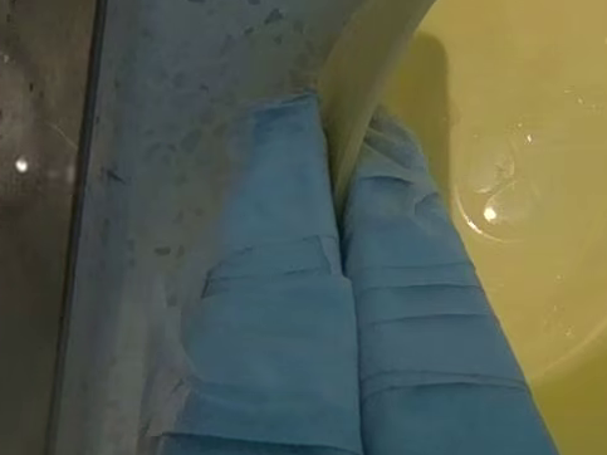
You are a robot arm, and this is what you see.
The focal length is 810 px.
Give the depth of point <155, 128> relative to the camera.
14.0 cm.

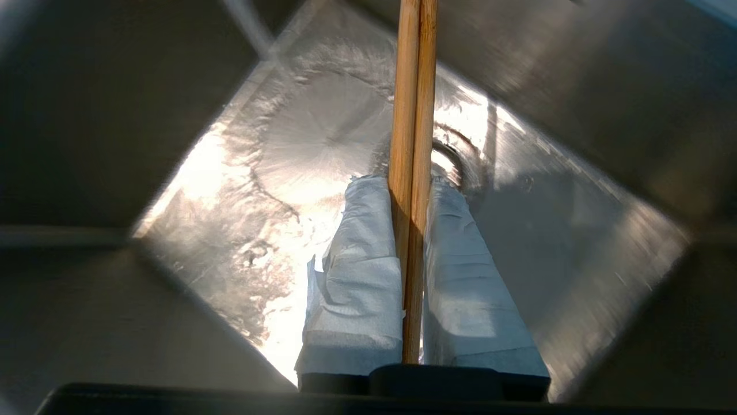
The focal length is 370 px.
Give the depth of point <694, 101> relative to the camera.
24.5 cm.

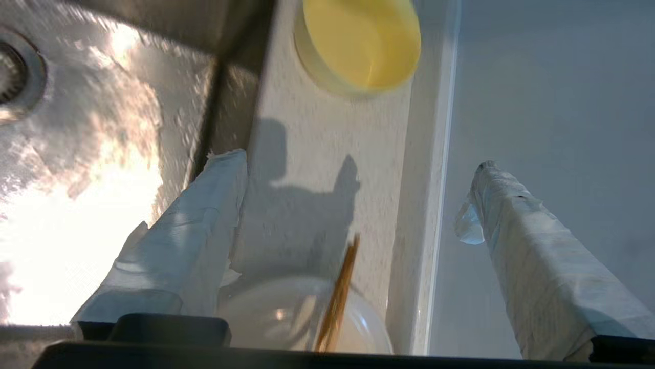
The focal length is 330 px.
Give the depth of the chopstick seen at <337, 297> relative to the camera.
27.5 cm.

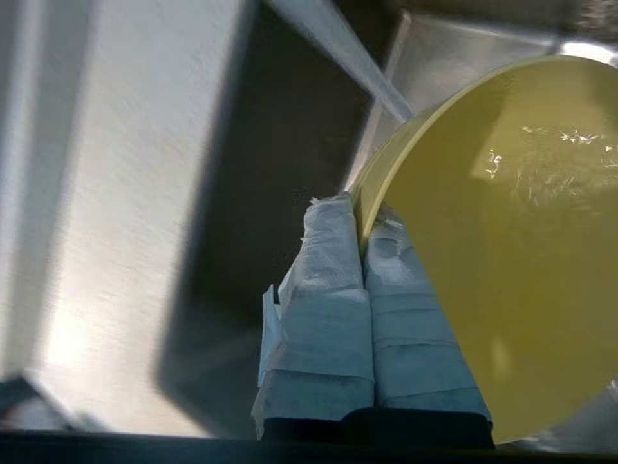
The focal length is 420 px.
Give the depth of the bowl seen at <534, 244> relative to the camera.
18.7 cm.

